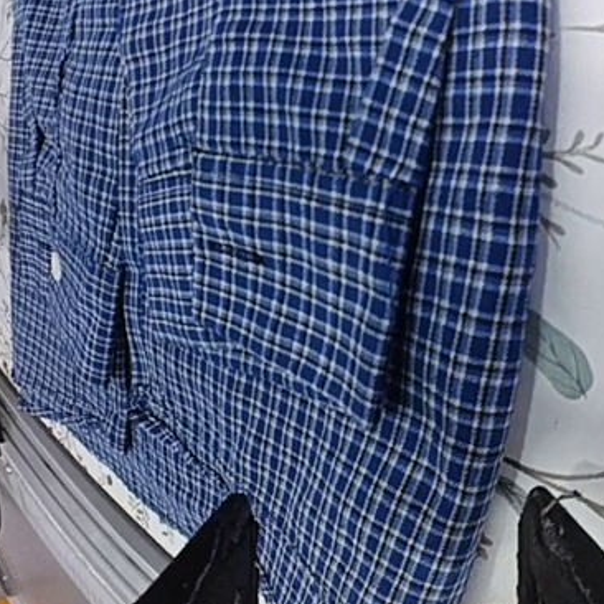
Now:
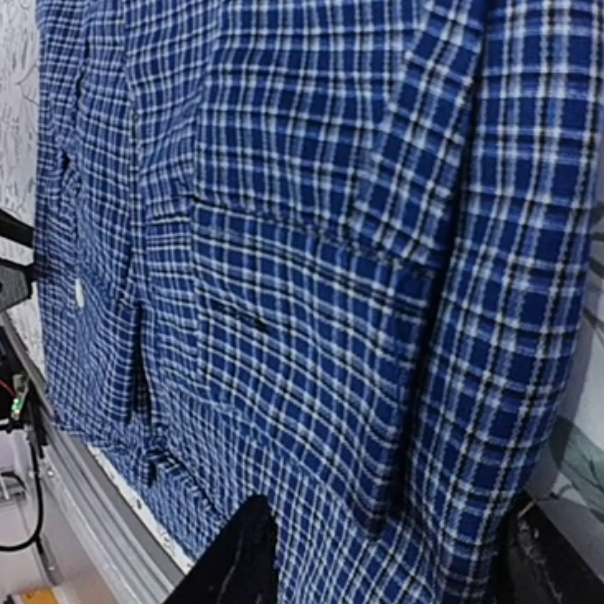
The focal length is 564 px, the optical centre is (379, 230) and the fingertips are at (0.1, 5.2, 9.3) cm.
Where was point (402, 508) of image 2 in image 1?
[399, 401]
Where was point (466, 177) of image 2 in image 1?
[440, 113]
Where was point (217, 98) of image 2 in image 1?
[220, 61]
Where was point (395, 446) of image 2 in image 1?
[389, 338]
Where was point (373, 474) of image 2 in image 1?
[370, 365]
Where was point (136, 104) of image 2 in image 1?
[129, 78]
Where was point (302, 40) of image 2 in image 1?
[299, 13]
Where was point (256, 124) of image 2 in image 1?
[258, 82]
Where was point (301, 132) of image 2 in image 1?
[299, 86]
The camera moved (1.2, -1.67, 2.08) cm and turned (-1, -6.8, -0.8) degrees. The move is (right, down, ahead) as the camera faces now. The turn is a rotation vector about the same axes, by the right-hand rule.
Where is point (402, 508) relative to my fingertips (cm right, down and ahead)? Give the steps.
Same point in image 1: (399, 401)
Lens distortion: too large to triangulate
Depth by eye ≈ 9.6 cm
Right of the camera ≈ 0.4 cm
Down from the camera ≈ 5.2 cm
From the fingertips = (right, down, depth) - fingertips = (0.4, 5.2, 9.6) - (0.1, 5.2, 9.3) = (0.3, 0.0, 0.3) cm
Between the fingers? yes
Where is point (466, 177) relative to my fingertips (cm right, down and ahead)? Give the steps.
Same point in image 1: (440, 113)
Lens distortion: small
Without the rotation = (440, 113) rotated by (1, 6.8, 0.8) degrees = (511, 102)
Disparity in y = 102 - 177 = -75 px
Pixels from centre = 102 - 230 = -128 px
Depth = (focal length × move down - pixels from centre × move ahead) / disparity = (564 × (-1.67) - (-128) × 2.08) / (-75) = (-941.88 - (-266.24)) / (-75) = -675.64 / (-75) = 9.0 cm
Right of the camera = (x - centre x) × depth / focal length = (466 - 379) × 9.0 / 564 = 1.4 cm
Down from the camera = (y - centre y) × depth / focal length = (177 - 230) × 9.0 / 564 = -0.8 cm
From the fingertips = (right, down, depth) - fingertips = (1.4, -0.8, 9.0) - (0.1, 5.2, 9.3) = (1.3, -6.0, -0.3) cm
Between the fingers? no
